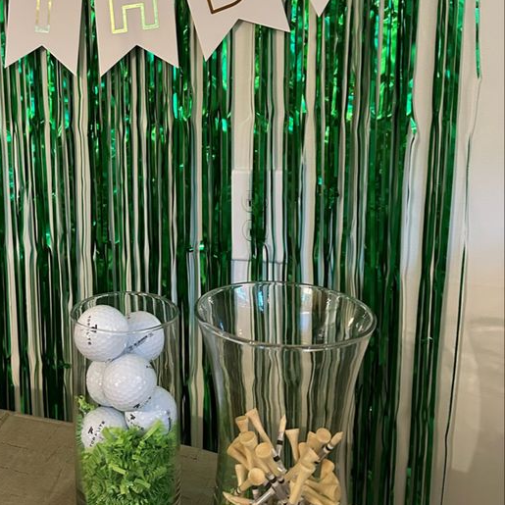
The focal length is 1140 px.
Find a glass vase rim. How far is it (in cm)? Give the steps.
Location: (284, 344)
Opposite edges: (194, 309), (377, 325)
Size in the image = √((377 - 194)² + (325 - 309)²) = 184 px
True size ≈ 13.5 cm
Distance = focal length × true size / size in the image = 1140 × 13.5 / 184 = 83.6 cm
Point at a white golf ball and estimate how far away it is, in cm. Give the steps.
Location: (128, 381)
Opposite edges: (116, 407), (141, 357)
Size in the image = √((141 - 116)² + (407 - 357)²) = 56 px
True size ≈ 4.4 cm
Distance = focal length × true size / size in the image = 1140 × 4.4 / 56 = 89.6 cm
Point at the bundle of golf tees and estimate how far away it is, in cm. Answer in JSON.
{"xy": [283, 491], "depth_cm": 82.4}
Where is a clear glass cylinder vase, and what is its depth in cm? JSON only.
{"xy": [281, 450], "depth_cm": 84.1}
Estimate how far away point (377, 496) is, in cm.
101.4
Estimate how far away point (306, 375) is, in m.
0.82
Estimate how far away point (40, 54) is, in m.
1.09
